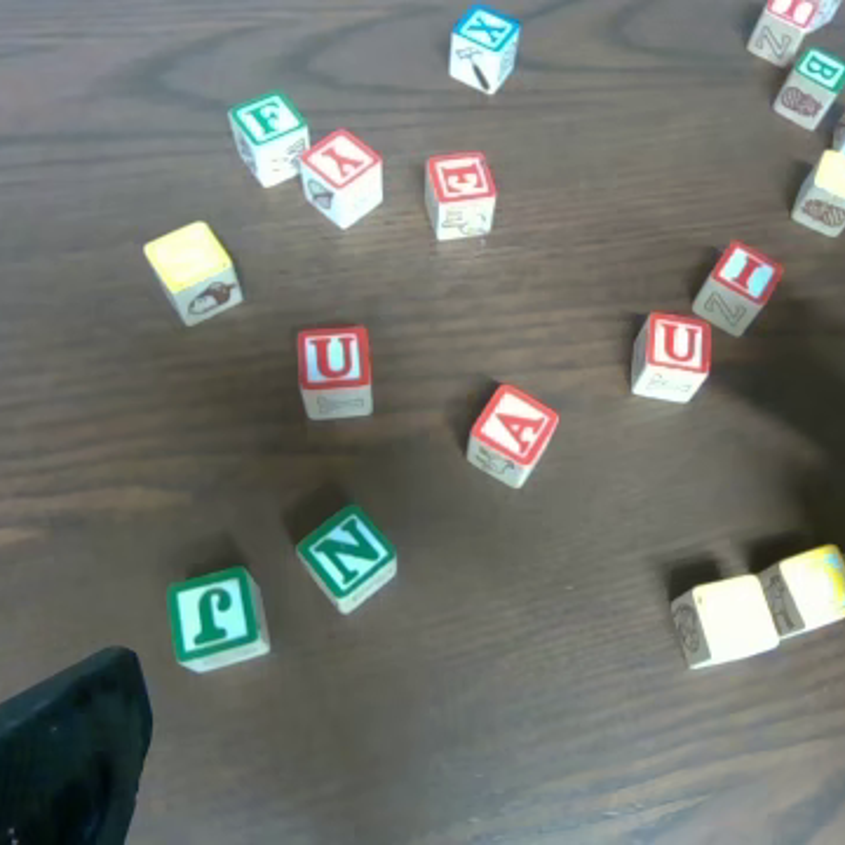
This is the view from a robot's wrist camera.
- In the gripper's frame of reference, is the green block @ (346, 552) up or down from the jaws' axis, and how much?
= 106 mm down
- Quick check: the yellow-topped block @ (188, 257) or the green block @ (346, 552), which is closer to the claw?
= green block
